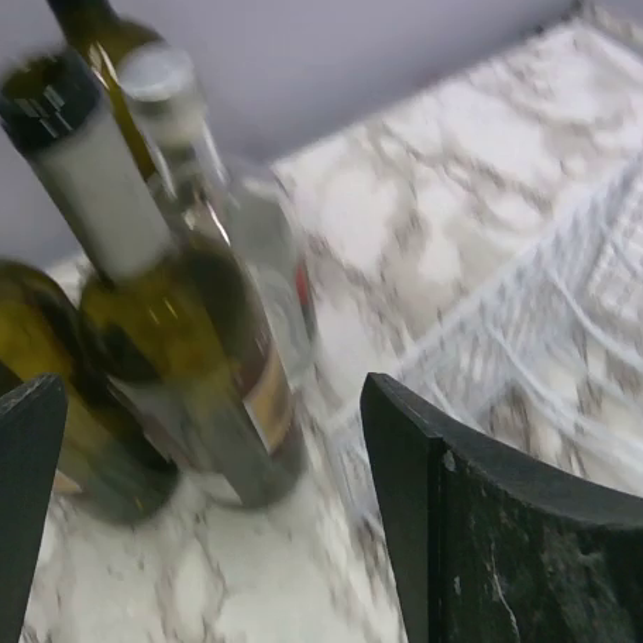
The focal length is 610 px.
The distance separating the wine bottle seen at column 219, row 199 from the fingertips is 16.8 cm.
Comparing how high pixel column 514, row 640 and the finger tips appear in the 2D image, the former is lower.
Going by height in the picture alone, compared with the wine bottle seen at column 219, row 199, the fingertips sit lower.
